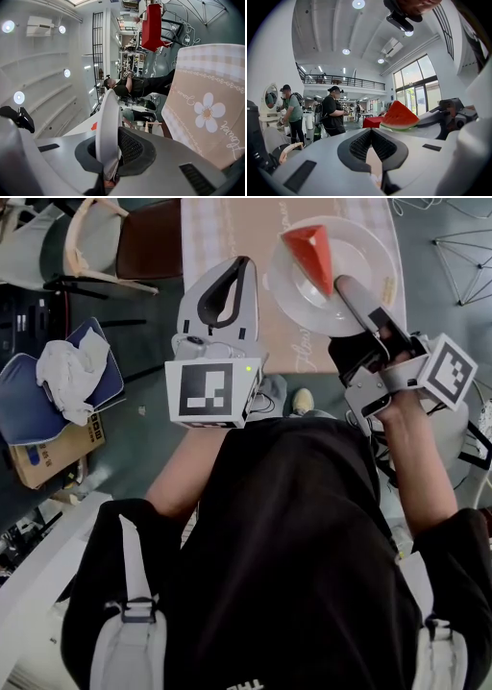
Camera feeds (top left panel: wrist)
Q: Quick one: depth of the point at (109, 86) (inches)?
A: 50.8 in
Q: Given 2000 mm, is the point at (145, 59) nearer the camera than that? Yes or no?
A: no
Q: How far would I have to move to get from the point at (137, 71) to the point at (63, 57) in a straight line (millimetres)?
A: 5783 mm
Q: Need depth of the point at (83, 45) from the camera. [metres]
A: 3.552 m
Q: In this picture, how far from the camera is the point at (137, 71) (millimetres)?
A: 4583 mm
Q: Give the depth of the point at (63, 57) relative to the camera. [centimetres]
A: 332.6 cm
